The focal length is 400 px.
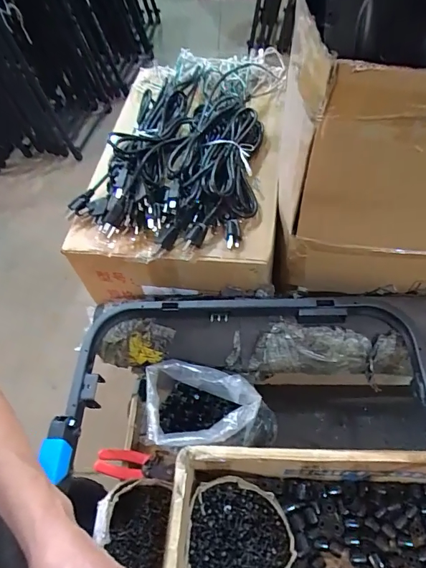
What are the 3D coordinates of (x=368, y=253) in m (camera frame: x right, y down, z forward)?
(0.230, -0.045, 0.596)

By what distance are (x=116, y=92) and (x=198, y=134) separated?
2.153 metres

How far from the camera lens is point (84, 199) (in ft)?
2.250

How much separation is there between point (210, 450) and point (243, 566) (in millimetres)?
174

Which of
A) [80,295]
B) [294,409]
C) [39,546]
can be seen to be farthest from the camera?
[80,295]

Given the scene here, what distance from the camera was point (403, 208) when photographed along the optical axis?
0.526m

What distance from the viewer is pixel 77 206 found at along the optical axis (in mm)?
693

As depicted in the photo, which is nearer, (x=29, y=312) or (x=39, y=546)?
(x=39, y=546)

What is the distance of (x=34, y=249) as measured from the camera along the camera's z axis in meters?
1.991

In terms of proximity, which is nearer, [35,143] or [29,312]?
[29,312]

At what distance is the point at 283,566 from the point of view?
1.822 ft

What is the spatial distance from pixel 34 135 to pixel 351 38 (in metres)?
2.256

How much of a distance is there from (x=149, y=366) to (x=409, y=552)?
48.0 cm

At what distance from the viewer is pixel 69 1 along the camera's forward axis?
229.2 centimetres

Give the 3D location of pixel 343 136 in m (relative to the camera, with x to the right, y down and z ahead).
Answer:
(0.139, -0.158, 0.431)

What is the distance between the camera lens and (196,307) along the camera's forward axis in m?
0.625

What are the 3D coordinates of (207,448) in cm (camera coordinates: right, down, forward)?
(-0.7, 22.4, 54.8)

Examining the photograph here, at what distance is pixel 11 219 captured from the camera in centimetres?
211.1

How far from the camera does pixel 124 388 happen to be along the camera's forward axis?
1224mm

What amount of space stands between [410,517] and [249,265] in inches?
17.92

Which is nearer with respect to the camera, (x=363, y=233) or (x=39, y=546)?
(x=39, y=546)

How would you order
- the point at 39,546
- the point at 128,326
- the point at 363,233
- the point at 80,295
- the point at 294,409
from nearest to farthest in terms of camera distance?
the point at 39,546 < the point at 363,233 < the point at 128,326 < the point at 294,409 < the point at 80,295

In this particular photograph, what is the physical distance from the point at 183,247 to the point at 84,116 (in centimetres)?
239.2
